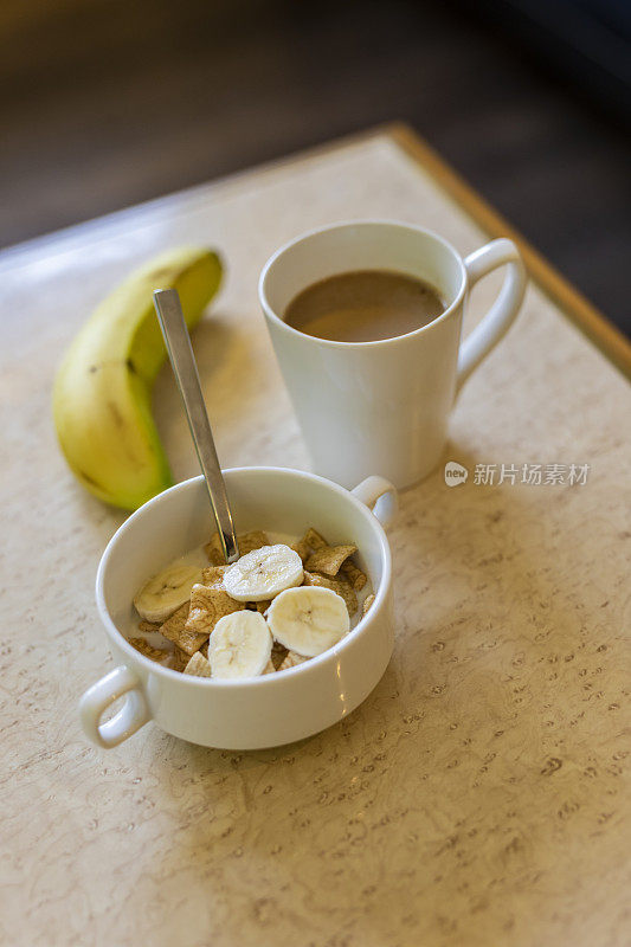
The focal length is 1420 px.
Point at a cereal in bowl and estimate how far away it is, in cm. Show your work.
Position in the image: (252, 605)
Endpoints: (129, 641), (366, 581)
Size in the image = sqrt((366 - 129)^2 + (641 - 581)^2) = 244 px
Physical size ≈ 9.7 cm
Distance = focal length * physical size / size in the image = 1420 * 9.7 / 244 = 56.5 cm
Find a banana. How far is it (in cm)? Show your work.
Position in the image: (124, 380)
Endpoints: (91, 491), (169, 250)
Size in the image = sqrt((169 - 91)^2 + (491 - 250)^2) = 253 px
Physical size ≈ 12.1 cm
Distance = focal length * physical size / size in the image = 1420 * 12.1 / 253 = 67.9 cm
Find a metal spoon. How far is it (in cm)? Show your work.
Position in the image: (197, 412)
Endpoints: (163, 289), (232, 561)
Size in the image = sqrt((232 - 163)^2 + (561 - 289)^2) = 281 px
Physical size ≈ 11.5 cm
Distance = focal length * physical size / size in the image = 1420 * 11.5 / 281 = 58.1 cm
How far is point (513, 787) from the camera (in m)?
0.55
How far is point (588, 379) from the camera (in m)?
0.70
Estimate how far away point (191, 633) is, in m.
0.56
